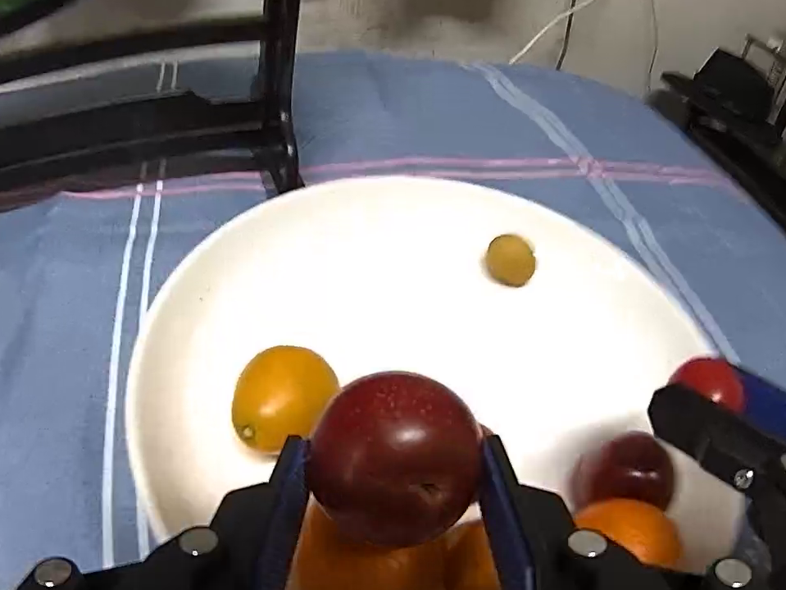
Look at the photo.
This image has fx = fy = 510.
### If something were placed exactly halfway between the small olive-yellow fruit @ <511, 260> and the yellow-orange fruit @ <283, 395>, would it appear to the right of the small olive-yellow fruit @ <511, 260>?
no

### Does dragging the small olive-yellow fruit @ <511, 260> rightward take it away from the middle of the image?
yes

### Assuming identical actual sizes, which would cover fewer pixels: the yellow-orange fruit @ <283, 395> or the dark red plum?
the yellow-orange fruit

